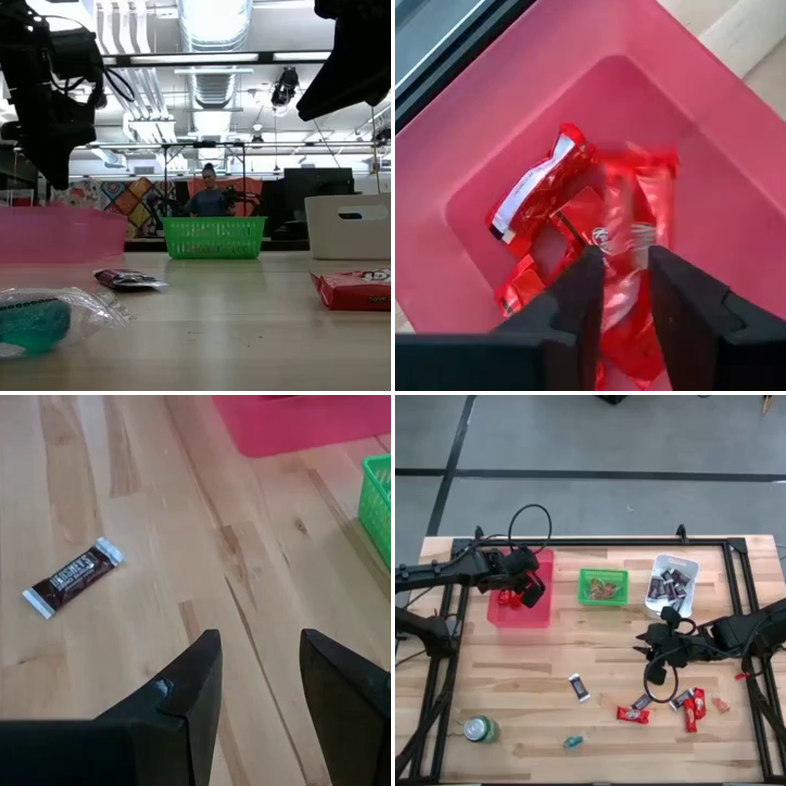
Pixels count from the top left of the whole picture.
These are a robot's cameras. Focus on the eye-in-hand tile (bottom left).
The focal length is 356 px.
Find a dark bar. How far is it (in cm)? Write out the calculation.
Pixel: (73, 577)
Edges: (33, 607), (114, 544)
Size in the image = √((114 - 33)² + (607 - 544)²) = 103 px
Actual size ≈ 7.9 cm
Depth = focal length · actual size / size in the image = 356 · 7.9 / 103 = 27.3 cm
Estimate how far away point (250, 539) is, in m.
0.32
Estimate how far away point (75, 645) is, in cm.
26.0
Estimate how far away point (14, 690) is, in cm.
24.2
